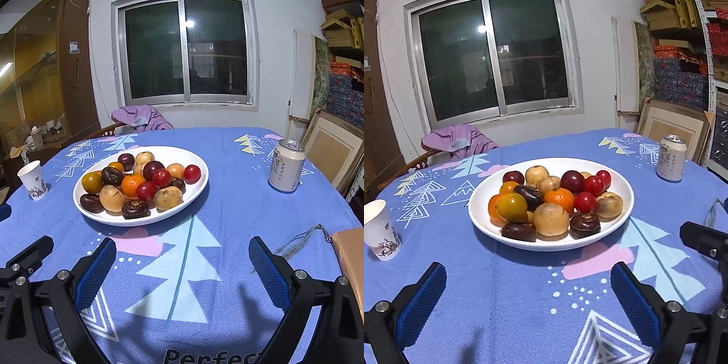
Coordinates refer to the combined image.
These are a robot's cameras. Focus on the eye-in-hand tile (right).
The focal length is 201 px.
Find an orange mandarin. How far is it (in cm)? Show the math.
Pixel: (559, 197)
Edges: (546, 191), (573, 205)
Span in the image = √((573 - 546)² + (205 - 191)²) = 30 px
Real span ≈ 4.2 cm
Depth = focal length · real span / span in the image = 201 · 4.2 / 30 = 28.1 cm
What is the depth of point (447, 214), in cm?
35.4
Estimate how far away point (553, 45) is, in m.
1.132
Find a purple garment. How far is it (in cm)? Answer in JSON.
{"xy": [459, 142], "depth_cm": 103.3}
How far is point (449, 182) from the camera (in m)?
0.466
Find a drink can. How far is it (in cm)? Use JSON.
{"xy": [671, 158], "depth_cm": 32.1}
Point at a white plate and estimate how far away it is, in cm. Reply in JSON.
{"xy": [553, 165], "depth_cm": 40.6}
